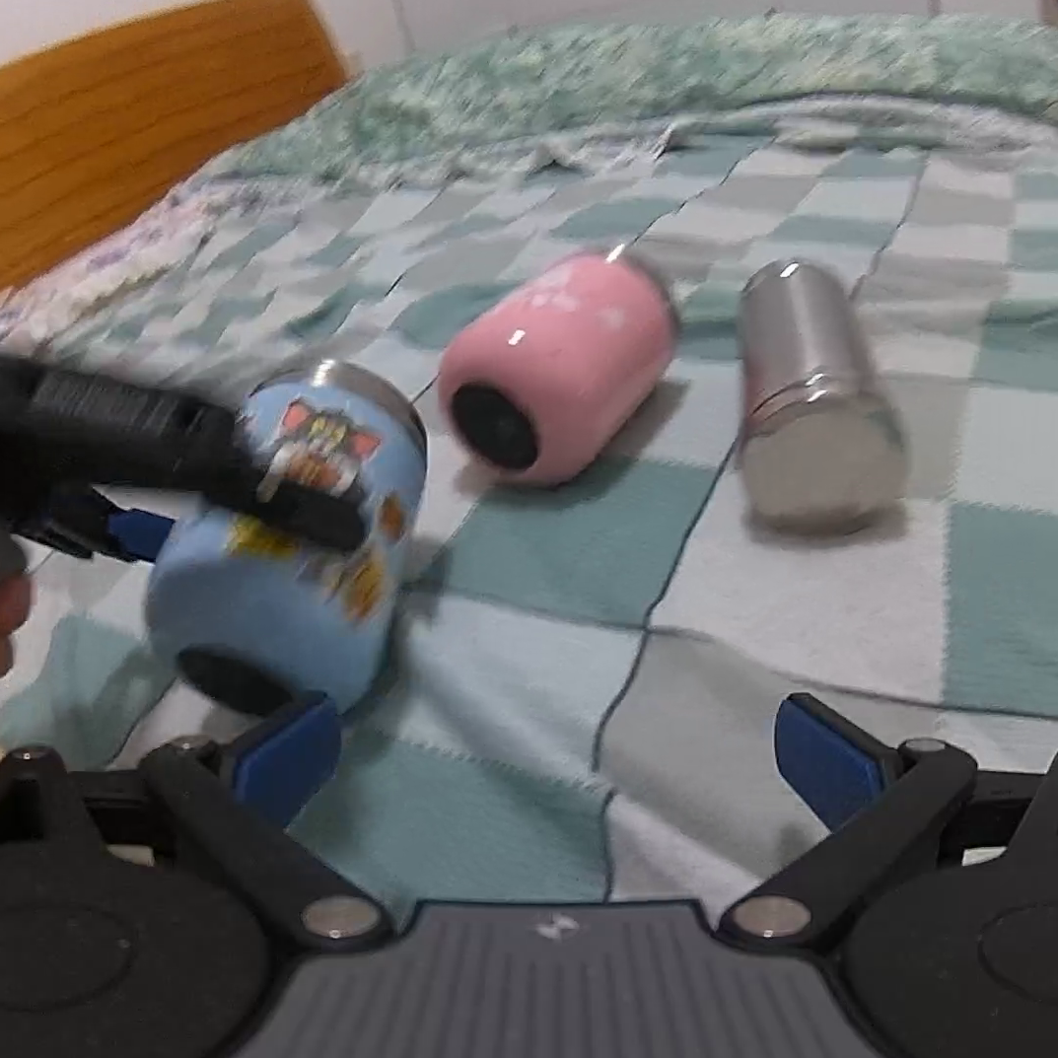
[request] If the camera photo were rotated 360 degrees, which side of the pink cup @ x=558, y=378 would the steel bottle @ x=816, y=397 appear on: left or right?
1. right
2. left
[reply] 1. right
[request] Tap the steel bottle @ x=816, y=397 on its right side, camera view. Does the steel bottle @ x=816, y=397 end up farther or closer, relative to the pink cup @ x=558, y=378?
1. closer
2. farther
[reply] 1. closer
